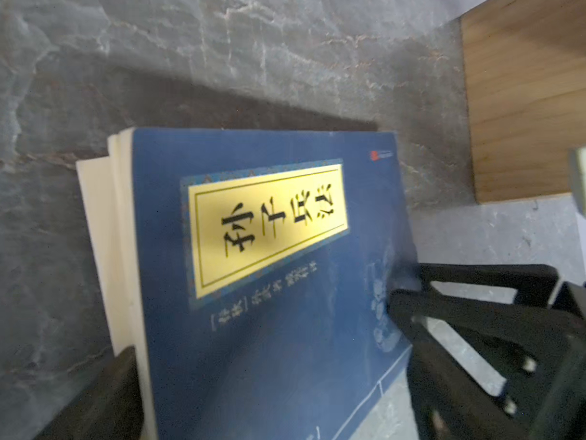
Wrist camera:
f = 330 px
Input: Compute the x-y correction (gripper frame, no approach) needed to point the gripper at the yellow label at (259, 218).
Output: 0.004m to the left / 0.024m up
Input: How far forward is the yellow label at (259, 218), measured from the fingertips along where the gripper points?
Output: ~0.038m
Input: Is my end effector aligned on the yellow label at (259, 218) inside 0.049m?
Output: yes
